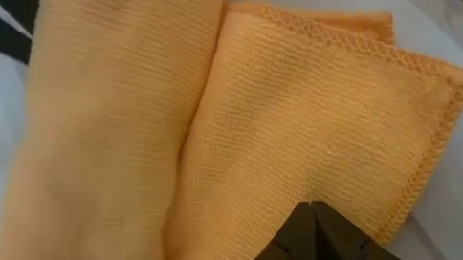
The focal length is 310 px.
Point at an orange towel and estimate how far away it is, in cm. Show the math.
Position in the image: (304, 178)
Opposite edges: (15, 158), (436, 158)
Size in the image = 436 - 15 = 421 px
Actual size: about 14.9 cm
Distance = focal length * actual size / size in the image = 310 * 14.9 / 421 = 11.0 cm
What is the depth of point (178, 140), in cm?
12.5
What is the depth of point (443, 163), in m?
0.097
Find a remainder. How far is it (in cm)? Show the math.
Position in the image: (296, 130)
Opposite edges: (15, 158), (437, 158)
Size in the image = 437 - 15 = 422 px
Actual size: about 14.9 cm
Distance = focal length * actual size / size in the image = 310 * 14.9 / 422 = 10.9 cm
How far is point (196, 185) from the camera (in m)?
0.125
